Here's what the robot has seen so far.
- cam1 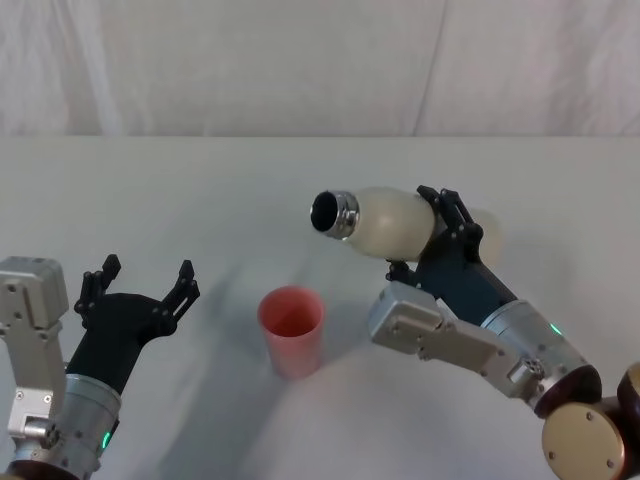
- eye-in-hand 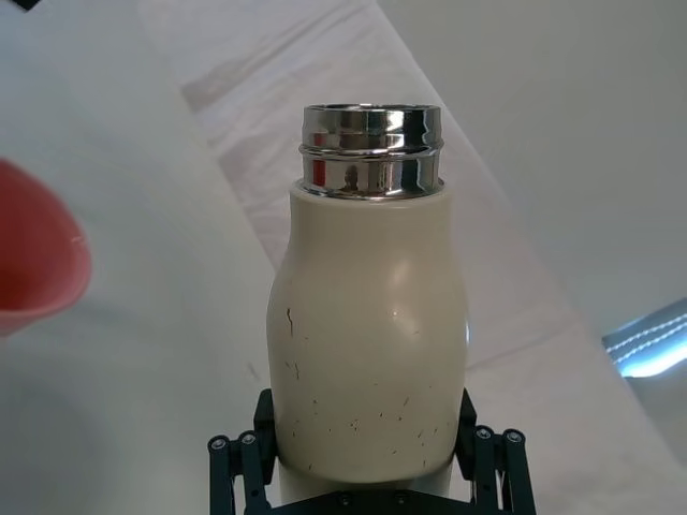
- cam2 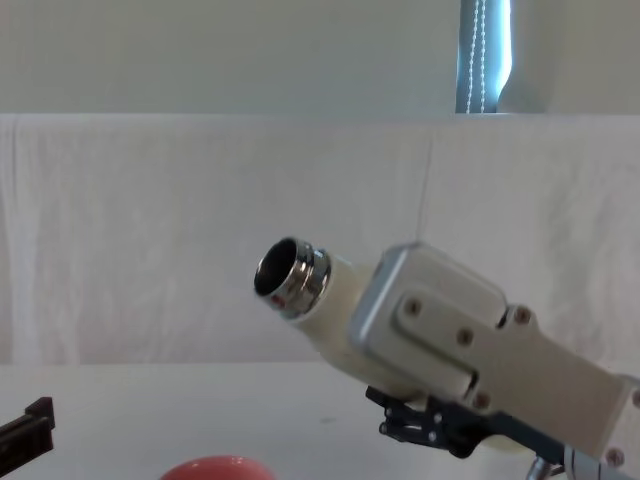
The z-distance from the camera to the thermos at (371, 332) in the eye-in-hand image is 0.117 meters.
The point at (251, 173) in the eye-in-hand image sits 0.648 meters from the camera.
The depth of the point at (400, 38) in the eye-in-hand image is 0.640 meters.
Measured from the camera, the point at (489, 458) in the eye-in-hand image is 0.144 meters away.
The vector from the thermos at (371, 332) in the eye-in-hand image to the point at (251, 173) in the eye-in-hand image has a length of 0.575 meters.
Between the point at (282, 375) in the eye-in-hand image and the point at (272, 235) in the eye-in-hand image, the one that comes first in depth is the point at (282, 375) in the eye-in-hand image.
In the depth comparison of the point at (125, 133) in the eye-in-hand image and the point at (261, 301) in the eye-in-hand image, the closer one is the point at (125, 133) in the eye-in-hand image.
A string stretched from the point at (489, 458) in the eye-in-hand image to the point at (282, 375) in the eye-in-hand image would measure 0.077 meters.
